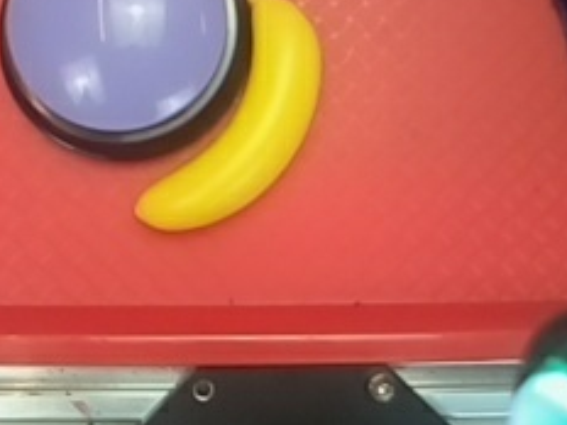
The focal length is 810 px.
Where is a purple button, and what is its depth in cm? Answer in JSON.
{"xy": [125, 23], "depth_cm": 25.6}
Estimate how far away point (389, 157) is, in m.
0.289
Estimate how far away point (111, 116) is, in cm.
25.6
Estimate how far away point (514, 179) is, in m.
0.289
